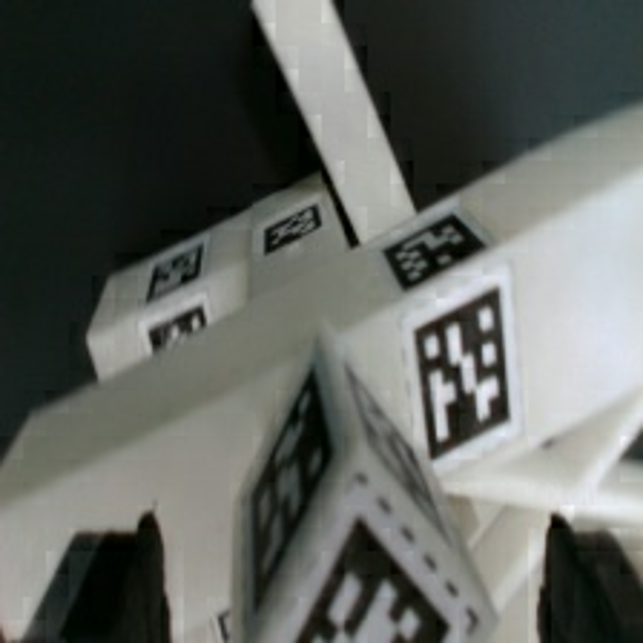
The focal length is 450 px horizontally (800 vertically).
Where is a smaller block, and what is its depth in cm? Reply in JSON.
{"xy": [297, 228], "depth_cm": 16.3}
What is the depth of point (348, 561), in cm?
7.0
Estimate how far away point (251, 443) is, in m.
0.104
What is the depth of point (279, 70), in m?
0.183
